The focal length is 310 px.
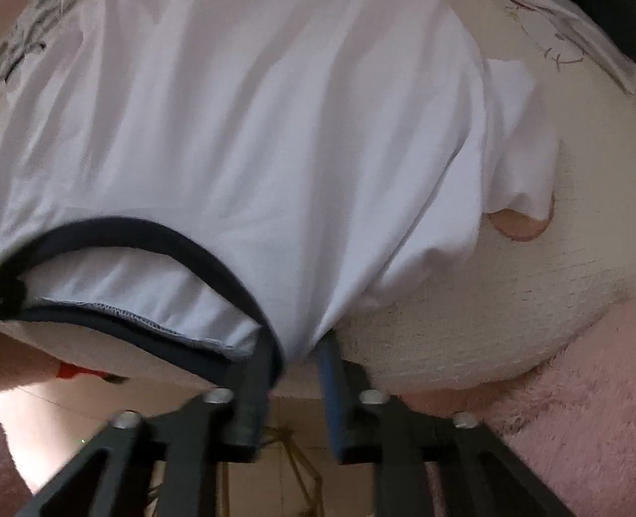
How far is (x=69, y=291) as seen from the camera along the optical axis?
4.78 inches

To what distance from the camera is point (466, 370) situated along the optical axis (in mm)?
135

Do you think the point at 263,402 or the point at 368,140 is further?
the point at 368,140

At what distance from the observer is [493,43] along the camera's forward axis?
17.9 cm

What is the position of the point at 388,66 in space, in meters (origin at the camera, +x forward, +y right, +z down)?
(0.132, 0.038, -0.098)

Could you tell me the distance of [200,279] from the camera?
0.123 meters

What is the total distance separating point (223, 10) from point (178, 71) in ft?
0.169

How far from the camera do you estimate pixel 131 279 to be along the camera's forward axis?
0.123m

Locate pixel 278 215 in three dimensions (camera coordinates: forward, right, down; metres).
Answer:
(0.122, -0.016, -0.017)

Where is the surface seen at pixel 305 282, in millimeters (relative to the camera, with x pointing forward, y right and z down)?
(119, -5, 9)

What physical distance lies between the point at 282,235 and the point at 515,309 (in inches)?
5.03

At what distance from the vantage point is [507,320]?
0.138 m

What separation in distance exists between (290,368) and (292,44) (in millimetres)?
162

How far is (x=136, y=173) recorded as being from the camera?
12.6 centimetres

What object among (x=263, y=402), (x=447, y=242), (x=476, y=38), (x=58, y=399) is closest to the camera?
(x=263, y=402)

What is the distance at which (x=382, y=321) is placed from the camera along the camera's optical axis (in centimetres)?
13.3

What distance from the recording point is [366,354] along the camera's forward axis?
0.431 feet

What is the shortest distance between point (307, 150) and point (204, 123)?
0.054m

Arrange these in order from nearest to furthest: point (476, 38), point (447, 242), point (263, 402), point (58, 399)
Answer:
point (263, 402) → point (447, 242) → point (476, 38) → point (58, 399)

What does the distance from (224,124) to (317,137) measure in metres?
0.045

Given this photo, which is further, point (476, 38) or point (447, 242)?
point (476, 38)

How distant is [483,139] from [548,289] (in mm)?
93
